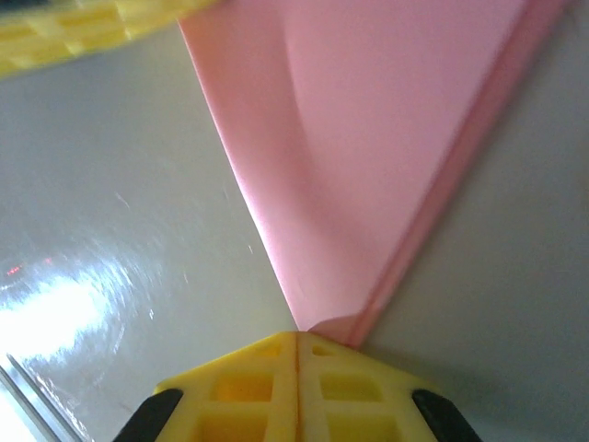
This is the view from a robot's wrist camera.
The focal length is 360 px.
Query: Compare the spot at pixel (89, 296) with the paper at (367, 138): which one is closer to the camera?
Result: paper at (367, 138)
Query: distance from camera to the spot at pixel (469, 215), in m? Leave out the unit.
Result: 0.064
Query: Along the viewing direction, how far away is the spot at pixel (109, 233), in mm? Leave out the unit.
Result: 128
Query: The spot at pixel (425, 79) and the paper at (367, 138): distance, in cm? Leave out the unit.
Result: 1.4
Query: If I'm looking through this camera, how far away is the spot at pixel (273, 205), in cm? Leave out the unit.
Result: 8.6
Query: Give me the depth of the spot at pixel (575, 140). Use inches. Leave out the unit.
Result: 2.1
